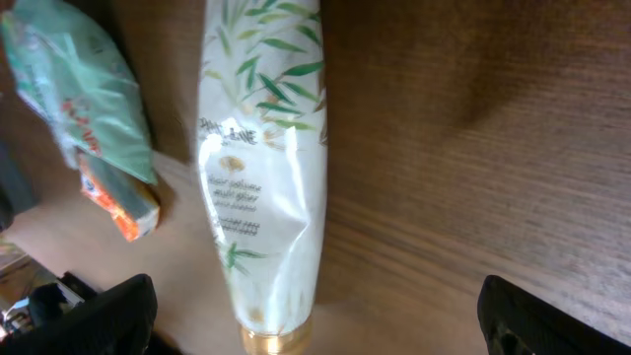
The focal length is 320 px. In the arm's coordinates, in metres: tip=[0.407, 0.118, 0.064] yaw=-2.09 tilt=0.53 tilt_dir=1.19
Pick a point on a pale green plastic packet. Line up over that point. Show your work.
Pale green plastic packet: at (75, 82)
Going straight down, the gripper lands at: (390, 187)
Error right in the picture: about -0.182 m
Error up in the picture: about 0.035 m
Picture right, in the arm's axes = (cos(yaw), sin(yaw)) = (cos(-2.09), sin(-2.09)) = (-0.496, -0.868)
Picture up, in the arm's axes = (-sin(yaw), cos(yaw)) = (0.868, -0.496)
Move = error right * picture right + error up * picture up = -0.182 * (-0.496, -0.868) + 0.035 * (0.868, -0.496) = (0.121, 0.141) m
Target = tip + move = (0.407, 0.118) + (0.121, 0.141) = (0.528, 0.259) m
Length of the move = sqrt(0.121^2 + 0.141^2) = 0.186 m
Already lined up (within 0.02 m)? 0.186 >= 0.02, so no
